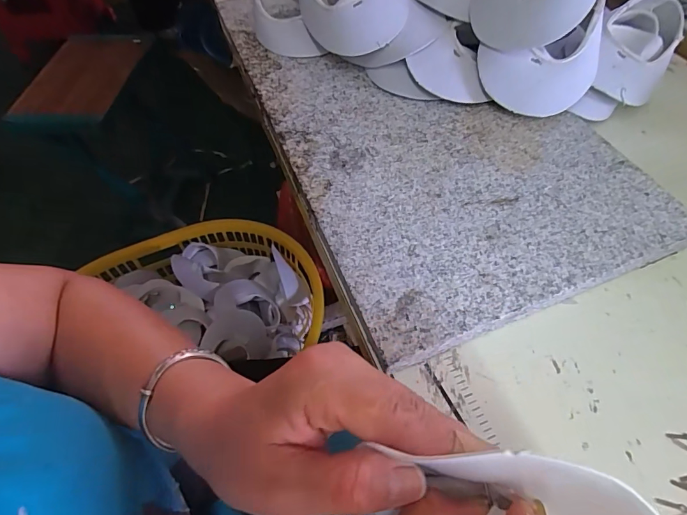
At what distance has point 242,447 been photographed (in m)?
0.181

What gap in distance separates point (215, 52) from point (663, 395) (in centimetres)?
132.5

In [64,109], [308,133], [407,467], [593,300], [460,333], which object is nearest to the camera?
[407,467]

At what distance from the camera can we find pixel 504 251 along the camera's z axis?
1.100 ft

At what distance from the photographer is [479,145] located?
405 millimetres

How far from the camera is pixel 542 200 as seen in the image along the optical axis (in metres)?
0.362

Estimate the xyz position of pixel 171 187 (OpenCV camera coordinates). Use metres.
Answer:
(-0.618, -0.258, 1.503)

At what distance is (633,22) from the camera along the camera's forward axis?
45.0 centimetres

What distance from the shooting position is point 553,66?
40.6 centimetres

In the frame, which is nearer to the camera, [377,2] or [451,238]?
[451,238]

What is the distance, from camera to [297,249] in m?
0.960

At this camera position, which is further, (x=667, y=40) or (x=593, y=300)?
(x=667, y=40)

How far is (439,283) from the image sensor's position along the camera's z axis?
322mm

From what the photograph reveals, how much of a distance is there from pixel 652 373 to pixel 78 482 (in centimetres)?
36.4

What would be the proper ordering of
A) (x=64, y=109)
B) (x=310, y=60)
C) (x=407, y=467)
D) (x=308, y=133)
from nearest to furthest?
(x=407, y=467), (x=308, y=133), (x=310, y=60), (x=64, y=109)

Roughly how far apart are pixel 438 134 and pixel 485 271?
0.168 m

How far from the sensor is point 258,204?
5.077ft

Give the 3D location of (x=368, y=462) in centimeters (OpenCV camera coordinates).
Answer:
(1.0, 7.8, 16.1)

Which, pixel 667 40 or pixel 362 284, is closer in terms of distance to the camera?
pixel 362 284

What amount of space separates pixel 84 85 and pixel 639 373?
1150 millimetres

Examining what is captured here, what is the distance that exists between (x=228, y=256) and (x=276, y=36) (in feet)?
2.127

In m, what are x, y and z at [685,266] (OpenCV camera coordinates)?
(0.295, 0.007, 0.346)

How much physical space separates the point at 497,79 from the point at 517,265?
0.211 m
